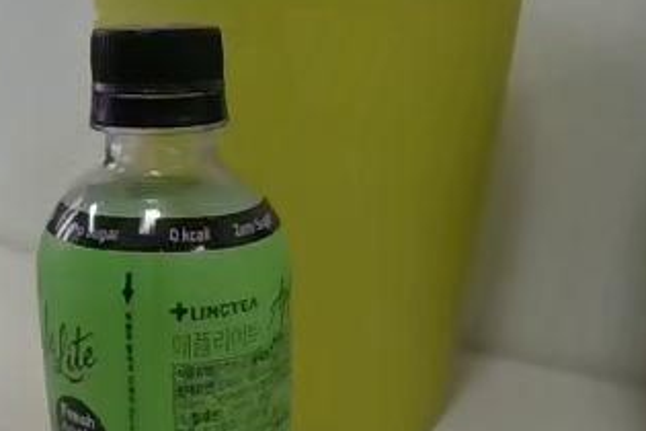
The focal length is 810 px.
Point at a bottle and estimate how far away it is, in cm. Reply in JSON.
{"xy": [167, 331], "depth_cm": 17.5}
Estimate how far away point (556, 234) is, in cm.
46.1
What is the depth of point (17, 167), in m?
0.691
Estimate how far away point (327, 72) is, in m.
0.299
